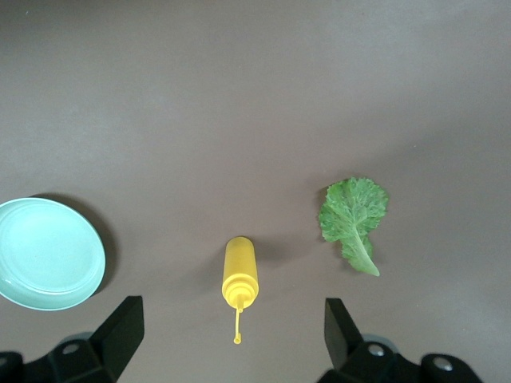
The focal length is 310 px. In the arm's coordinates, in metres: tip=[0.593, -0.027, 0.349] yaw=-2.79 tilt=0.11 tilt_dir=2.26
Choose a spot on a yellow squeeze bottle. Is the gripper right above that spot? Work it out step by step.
Yellow squeeze bottle: pixel (240, 286)
Going straight down, the gripper lands at: (240, 183)
Error right in the picture: about -0.001 m
Error up in the picture: about -0.105 m
Picture right, in the arm's axes = (cos(yaw), sin(yaw)) = (cos(-2.79), sin(-2.79)) = (-0.939, -0.344)
Picture up, in the arm's axes = (-sin(yaw), cos(yaw)) = (0.344, -0.939)
Move = error right * picture right + error up * picture up = -0.001 * (-0.939, -0.344) + (-0.105) * (0.344, -0.939) = (-0.035, 0.099) m
Goal = tip + move = (0.593, -0.027) + (-0.035, 0.099) = (0.558, 0.072) m
Length of the move = sqrt((-0.035)^2 + 0.099^2) = 0.105 m
Lined up (within 0.02 m)? 0.105 >= 0.02, so no
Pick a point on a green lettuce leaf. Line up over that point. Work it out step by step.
Green lettuce leaf: pixel (354, 207)
Going straight down, the gripper lands at: (240, 183)
Error right in the picture: about 0.183 m
Error up in the picture: about -0.041 m
Picture right, in the arm's axes = (cos(yaw), sin(yaw)) = (cos(-2.79), sin(-2.79)) = (-0.939, -0.344)
Picture up, in the arm's axes = (-sin(yaw), cos(yaw)) = (0.344, -0.939)
Move = error right * picture right + error up * picture up = 0.183 * (-0.939, -0.344) + (-0.041) * (0.344, -0.939) = (-0.186, -0.024) m
Goal = tip + move = (0.593, -0.027) + (-0.186, -0.024) = (0.407, -0.051) m
Length of the move = sqrt((-0.186)^2 + (-0.024)^2) = 0.188 m
Lined up before moving (within 0.02 m)? 0.188 >= 0.02, so no
